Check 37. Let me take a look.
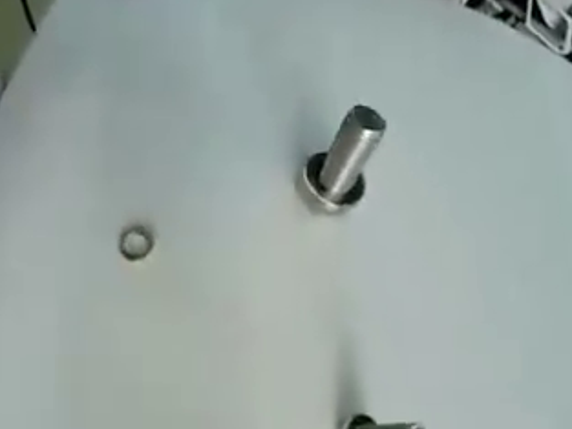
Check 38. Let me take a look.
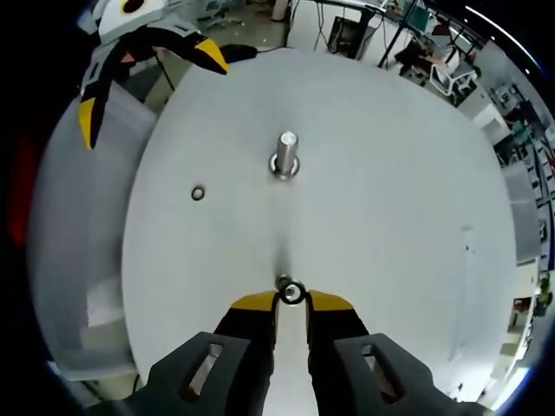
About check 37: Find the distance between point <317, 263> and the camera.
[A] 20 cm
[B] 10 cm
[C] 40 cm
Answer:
[A] 20 cm
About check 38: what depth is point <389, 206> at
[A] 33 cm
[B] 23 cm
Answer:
[B] 23 cm
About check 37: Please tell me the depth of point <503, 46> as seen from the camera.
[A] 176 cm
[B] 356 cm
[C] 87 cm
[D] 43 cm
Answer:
[D] 43 cm
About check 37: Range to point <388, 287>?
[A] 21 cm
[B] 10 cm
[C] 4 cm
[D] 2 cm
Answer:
[A] 21 cm
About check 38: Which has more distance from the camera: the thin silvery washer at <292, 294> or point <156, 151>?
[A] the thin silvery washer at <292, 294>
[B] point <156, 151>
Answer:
[B] point <156, 151>
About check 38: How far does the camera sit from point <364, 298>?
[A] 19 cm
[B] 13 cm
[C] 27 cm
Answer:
[A] 19 cm
